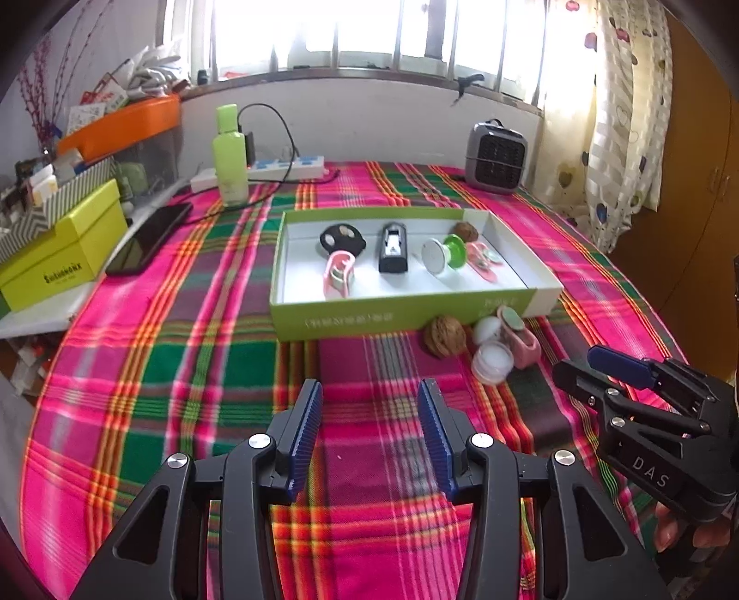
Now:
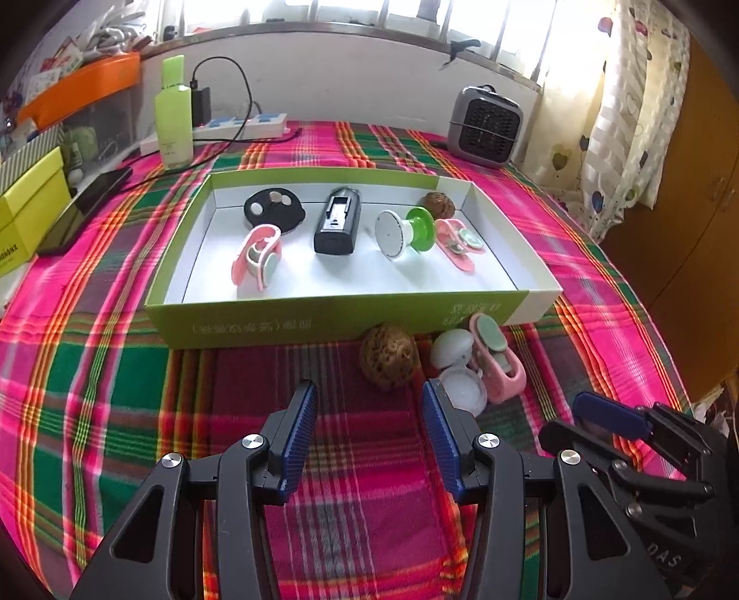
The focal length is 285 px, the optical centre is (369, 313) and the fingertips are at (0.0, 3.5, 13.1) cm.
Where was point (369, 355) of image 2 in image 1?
[434, 334]
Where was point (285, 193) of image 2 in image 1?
[350, 227]
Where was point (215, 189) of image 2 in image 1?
[288, 224]
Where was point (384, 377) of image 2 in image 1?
[445, 348]
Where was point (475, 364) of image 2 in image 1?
[503, 340]
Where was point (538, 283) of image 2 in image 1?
[545, 283]
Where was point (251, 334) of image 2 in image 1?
[348, 326]
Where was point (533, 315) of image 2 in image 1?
[544, 309]
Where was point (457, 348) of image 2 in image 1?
[490, 328]
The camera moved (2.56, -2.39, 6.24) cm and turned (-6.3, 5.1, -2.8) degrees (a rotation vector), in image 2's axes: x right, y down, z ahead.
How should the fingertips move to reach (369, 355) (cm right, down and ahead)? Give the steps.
Match in image 1: (434, 334)
Lens distortion: small
With the camera's turn undone = (434, 334) rotated by (6.3, -5.1, 2.8) degrees = (407, 305)
Parallax in y = 305 − 355 = -50 px
Pixels from centre = 305 − 313 = -8 px
Depth = (focal length × move down − pixels from centre × move ahead) / parallax = (285 × (-2.39) − (-8) × 6.24) / (-50) = (-681.15 − (-49.92)) / (-50) = -631.23 / (-50) = 12.6 cm
Right of the camera = (x − centre x) × depth / focal length = (369 − 369) × 12.6 / 285 = 0.0 cm
Down from the camera = (y − centre y) × depth / focal length = (355 − 313) × 12.6 / 285 = 1.9 cm
Offset = (right, down, depth) − fingertips = (0.0, 1.9, 12.6) − (0.0, 3.5, 13.1) = (0.0, -1.6, -0.5) cm
Would closing now pinch that exact spot? maybe
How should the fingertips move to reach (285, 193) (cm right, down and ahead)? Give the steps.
Match in image 1: (350, 227)
Lens distortion: too large to triangulate
Depth ≈ 19.9 cm
Right of the camera ≈ -6.4 cm
Down from the camera ≈ -9.3 cm
Offset = (right, down, depth) − fingertips = (-6.4, -9.3, 19.9) − (0.0, 3.5, 13.1) = (-6.4, -12.8, 6.8) cm
Would closing now pinch that exact spot? no
